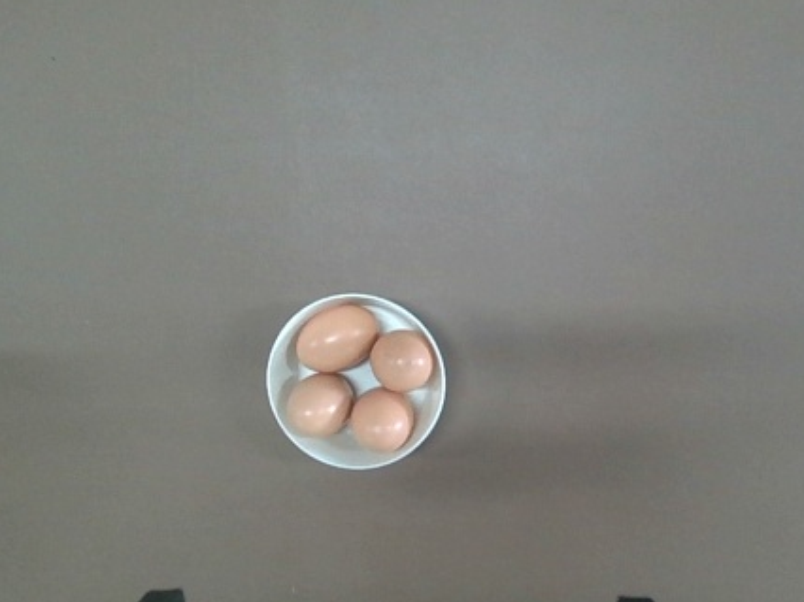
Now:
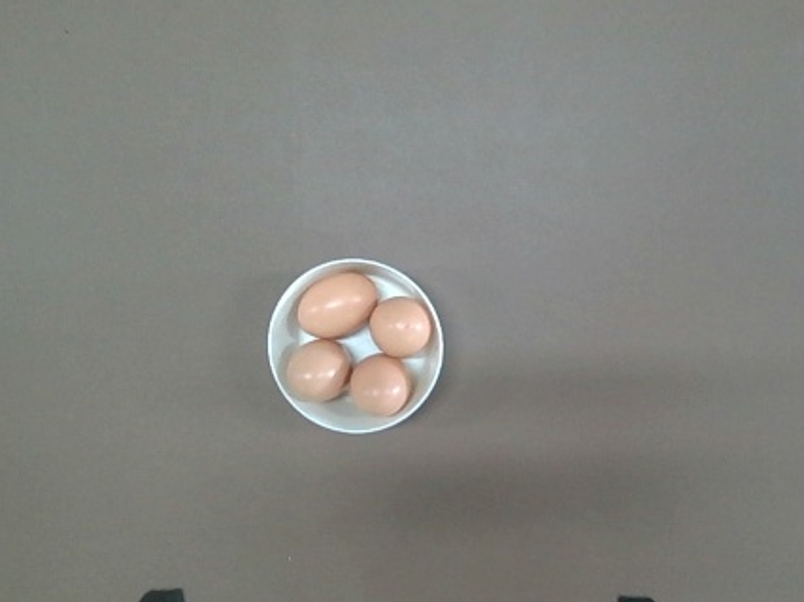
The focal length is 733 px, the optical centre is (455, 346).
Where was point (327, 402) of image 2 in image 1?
[328, 437]
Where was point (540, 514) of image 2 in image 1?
[545, 543]
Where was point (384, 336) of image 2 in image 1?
[384, 372]
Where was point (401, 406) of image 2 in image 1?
[403, 442]
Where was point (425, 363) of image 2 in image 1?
[428, 394]
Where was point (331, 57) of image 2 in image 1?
[326, 82]
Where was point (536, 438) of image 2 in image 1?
[541, 468]
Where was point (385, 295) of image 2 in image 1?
[386, 327]
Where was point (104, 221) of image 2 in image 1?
[98, 253]
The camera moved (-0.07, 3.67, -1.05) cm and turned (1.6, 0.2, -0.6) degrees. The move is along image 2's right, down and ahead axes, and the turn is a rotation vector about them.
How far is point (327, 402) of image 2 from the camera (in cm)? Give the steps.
Same point in image 1: (328, 437)
Lens distortion: small
Without the rotation = (328, 437) rotated by (-1.6, -0.2, 0.6) degrees = (324, 457)
Disparity in y = 457 - 402 = 55 px
Pixels from centre = 457 - 346 = 111 px
Depth = (focal length * move down - pixels from centre * move ahead) / disparity = (733 * 3.67 - 111 * (-1.05)) / 55 = (2690.11 - (-116.55)) / 55 = 2806.66 / 55 = 51.0 cm
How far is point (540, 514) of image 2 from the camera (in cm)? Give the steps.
Same point in image 1: (545, 543)
Lens distortion: small
Without the rotation = (545, 543) rotated by (-1.6, -0.2, 0.6) degrees = (541, 566)
Disparity in y = 566 - 514 = 52 px
Pixels from centre = 566 - 346 = 220 px
Depth = (focal length * move down - pixels from centre * move ahead) / disparity = (733 * 3.67 - 220 * (-1.05)) / 52 = (2690.11 - (-231)) / 52 = 2921.11 / 52 = 56.2 cm
